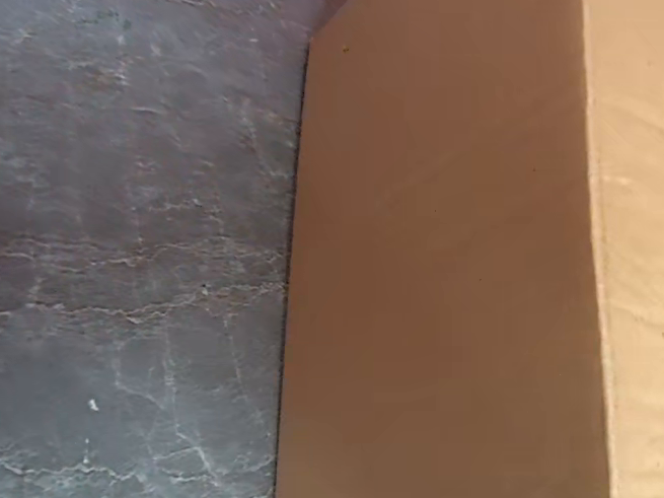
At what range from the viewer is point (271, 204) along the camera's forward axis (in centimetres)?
31.0

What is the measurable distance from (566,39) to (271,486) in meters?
0.184

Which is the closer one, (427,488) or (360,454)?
(427,488)

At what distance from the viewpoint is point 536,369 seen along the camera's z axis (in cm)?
15.7

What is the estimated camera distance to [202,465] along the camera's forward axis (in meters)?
0.261

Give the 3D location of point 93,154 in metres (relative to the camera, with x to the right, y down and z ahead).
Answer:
(-0.079, -0.029, 0.282)

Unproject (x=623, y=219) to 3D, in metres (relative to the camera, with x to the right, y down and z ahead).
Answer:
(0.070, -0.007, 0.156)

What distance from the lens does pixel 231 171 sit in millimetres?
306

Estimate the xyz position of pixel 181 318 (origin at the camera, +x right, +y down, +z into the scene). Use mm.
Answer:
(-51, 25, 276)

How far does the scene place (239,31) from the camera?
330 millimetres

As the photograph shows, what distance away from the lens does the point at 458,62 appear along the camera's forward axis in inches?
8.74

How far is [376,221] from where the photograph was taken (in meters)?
0.246

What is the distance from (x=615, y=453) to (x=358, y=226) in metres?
0.141

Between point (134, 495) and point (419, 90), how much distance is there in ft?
0.517

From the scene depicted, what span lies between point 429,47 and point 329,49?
8.6 cm

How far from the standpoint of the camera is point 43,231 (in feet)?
0.868

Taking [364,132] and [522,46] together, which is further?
[364,132]

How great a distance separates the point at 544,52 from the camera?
182 mm

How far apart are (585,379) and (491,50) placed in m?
0.104

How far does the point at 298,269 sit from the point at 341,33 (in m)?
0.097

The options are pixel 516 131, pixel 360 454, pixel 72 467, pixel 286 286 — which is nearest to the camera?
pixel 516 131

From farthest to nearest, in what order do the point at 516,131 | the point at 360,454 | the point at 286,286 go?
1. the point at 286,286
2. the point at 360,454
3. the point at 516,131

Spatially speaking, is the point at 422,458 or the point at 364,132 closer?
the point at 422,458
